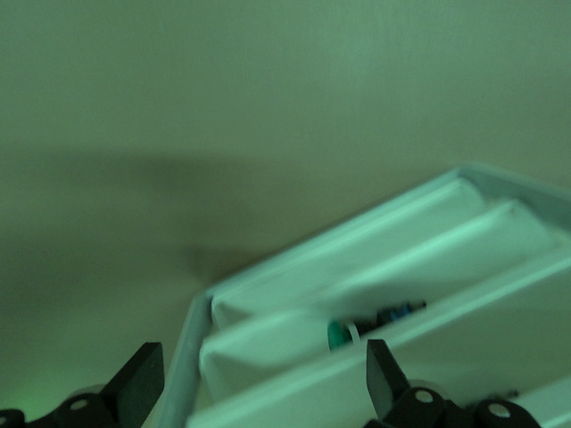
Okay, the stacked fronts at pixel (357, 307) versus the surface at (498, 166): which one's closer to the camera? The stacked fronts at pixel (357, 307).
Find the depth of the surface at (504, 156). Roughly 317 millimetres.
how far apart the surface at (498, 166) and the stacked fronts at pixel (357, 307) Roughly 196 millimetres.
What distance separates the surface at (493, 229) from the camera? Roughly 237 millimetres.
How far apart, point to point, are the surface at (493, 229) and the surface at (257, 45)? Roughly 222 millimetres.
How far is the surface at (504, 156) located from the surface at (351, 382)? Roughly 254 millimetres.
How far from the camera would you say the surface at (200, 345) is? Roughly 273 millimetres.
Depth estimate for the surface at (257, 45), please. Roughly 271 millimetres.
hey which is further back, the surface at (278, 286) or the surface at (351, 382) The surface at (278, 286).
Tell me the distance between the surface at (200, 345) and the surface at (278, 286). Roughly 85 millimetres.
